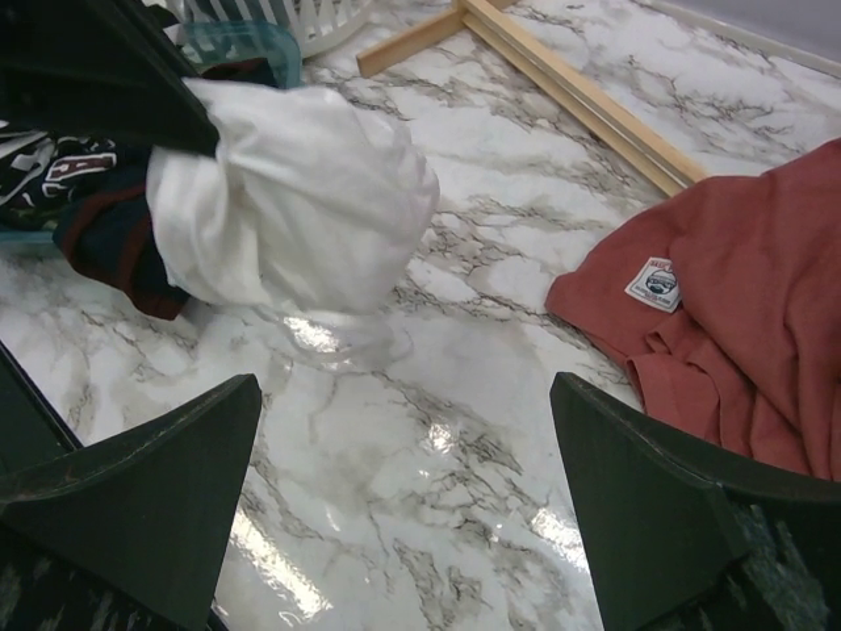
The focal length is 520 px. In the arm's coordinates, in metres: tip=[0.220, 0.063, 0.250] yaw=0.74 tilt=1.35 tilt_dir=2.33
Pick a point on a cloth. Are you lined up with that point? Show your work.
Cloth: pixel (308, 216)
Spot straight below the gripper: (451, 504)
Error right in the picture ≈ -0.049 m
Error up in the picture ≈ 0.096 m
Picture right, in the arm's axes = (cos(yaw), sin(yaw)) = (cos(0.74), sin(0.74)) = (0.738, 0.674)
Picture up, in the arm's axes = (-sin(yaw), cos(yaw)) = (-0.674, 0.738)
Move = error right * picture right + error up * picture up = -0.049 * (0.738, 0.674) + 0.096 * (-0.674, 0.738) = (-0.101, 0.038) m
Goal = tip + move = (0.220, 0.063) + (-0.101, 0.038) = (0.119, 0.101) m
Length of the move = sqrt((-0.101)^2 + 0.038^2) = 0.108 m
Lined up (within 0.02 m)? 0.108 >= 0.02, so no
